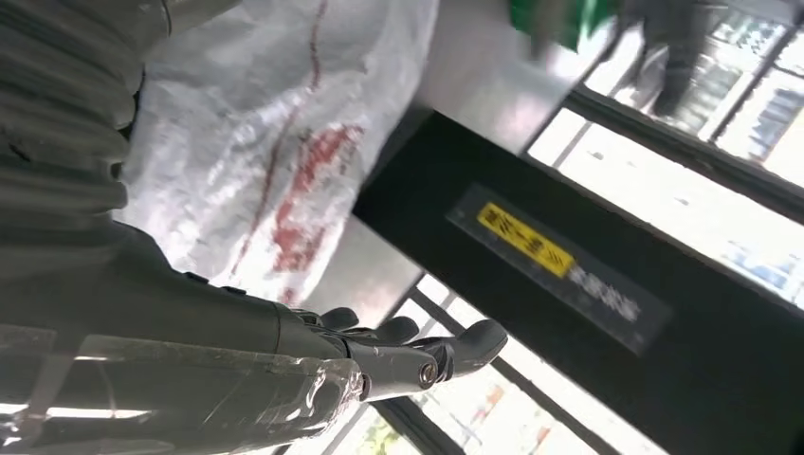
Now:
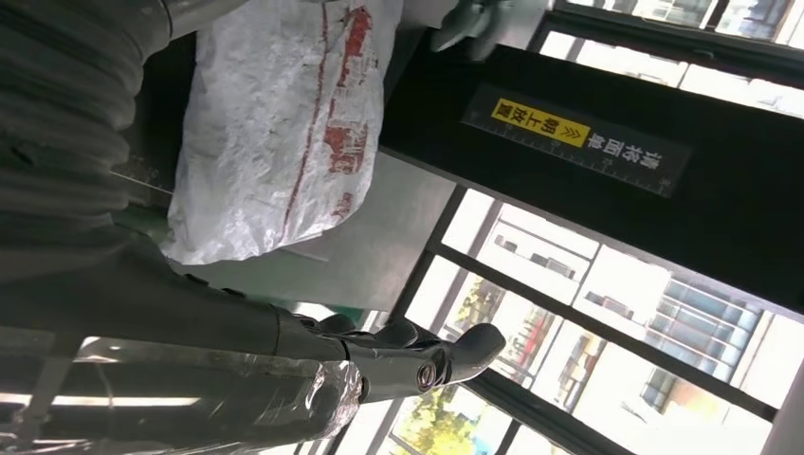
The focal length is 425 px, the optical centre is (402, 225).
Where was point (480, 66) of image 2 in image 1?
[475, 164]
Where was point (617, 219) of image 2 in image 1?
[583, 364]
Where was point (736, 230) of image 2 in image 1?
[703, 410]
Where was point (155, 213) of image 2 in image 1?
hidden
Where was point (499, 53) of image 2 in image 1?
[498, 156]
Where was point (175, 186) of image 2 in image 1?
hidden
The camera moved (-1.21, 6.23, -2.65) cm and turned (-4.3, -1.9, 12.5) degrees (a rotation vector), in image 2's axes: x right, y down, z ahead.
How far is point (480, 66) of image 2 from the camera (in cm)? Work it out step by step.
Same point in image 1: (475, 164)
Lens distortion: small
Corrected for the turn = (475, 164) rotated by (4.3, 1.9, -12.5) degrees = (472, 115)
Shift in y = 115 - 66 = 49 px
Pixels from centre = 115 - 225 = -110 px
Depth = (focal length * move down - pixels from centre * move ahead) / shift = (425 * 6.23 - (-110) * (-2.65)) / 49 = (2647.75 - 291.5) / 49 = 2356.25 / 49 = 48.1 cm
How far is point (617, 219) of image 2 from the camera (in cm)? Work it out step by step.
Same point in image 1: (583, 364)
Lens distortion: small
Corrected for the turn = (583, 364) rotated by (4.3, 1.9, -12.5) degrees = (619, 288)
Shift in y = 288 - 219 = 69 px
Pixels from centre = 288 - 225 = 63 px
Depth = (focal length * move down - pixels from centre * move ahead) / shift = (425 * 6.23 - 63 * (-2.65)) / 69 = (2647.75 - (-166.95)) / 69 = 2814.7 / 69 = 40.8 cm
